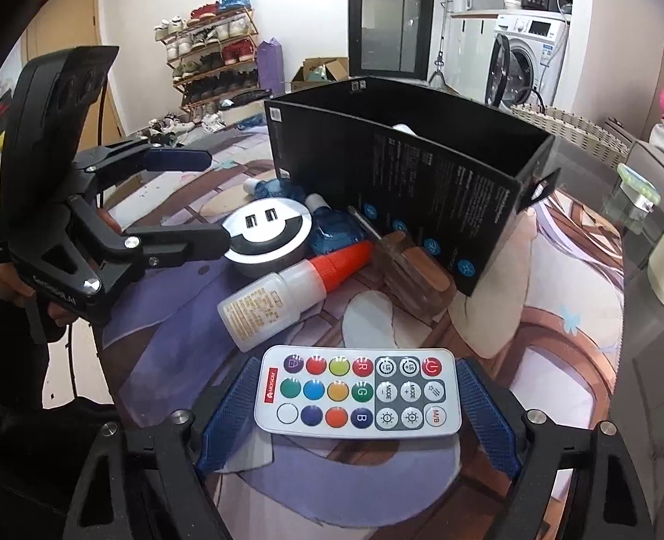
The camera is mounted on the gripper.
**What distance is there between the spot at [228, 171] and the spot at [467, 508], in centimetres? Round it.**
31

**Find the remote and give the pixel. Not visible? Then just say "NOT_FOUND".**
[359, 393]

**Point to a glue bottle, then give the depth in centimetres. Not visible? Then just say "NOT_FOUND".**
[272, 302], 13 cm

